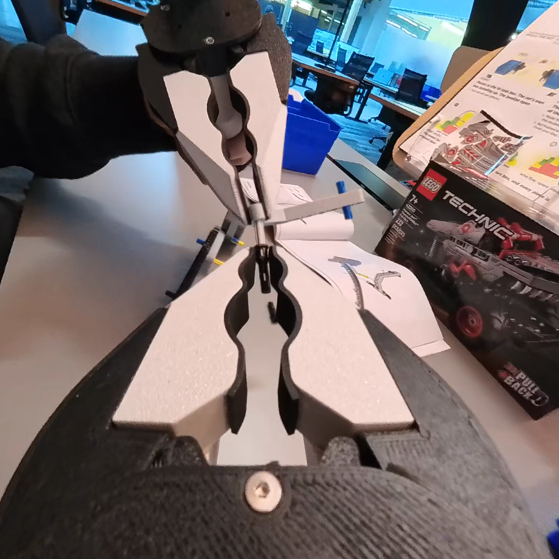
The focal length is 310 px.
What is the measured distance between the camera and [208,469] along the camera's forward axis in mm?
52

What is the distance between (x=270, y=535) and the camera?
0.045 meters

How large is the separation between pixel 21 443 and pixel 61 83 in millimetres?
273

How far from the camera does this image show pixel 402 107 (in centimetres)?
202.1

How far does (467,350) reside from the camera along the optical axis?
0.354m

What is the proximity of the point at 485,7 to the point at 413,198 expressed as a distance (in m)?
1.983

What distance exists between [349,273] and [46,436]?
0.305 m

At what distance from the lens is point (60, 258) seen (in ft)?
0.858

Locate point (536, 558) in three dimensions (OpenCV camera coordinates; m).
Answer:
(0.038, 0.042, 0.049)

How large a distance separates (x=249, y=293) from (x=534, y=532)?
268 mm

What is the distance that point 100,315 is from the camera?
23.2 cm

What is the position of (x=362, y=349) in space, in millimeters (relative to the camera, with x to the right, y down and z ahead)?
(21, 18, 82)

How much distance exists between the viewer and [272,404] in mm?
226

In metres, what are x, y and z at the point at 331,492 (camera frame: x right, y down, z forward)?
(0.008, 0.034, 0.050)

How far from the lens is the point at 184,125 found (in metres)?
0.166

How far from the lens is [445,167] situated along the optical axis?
37.3 cm

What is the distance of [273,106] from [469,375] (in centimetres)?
31.4

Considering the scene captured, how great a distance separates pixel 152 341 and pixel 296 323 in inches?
1.58
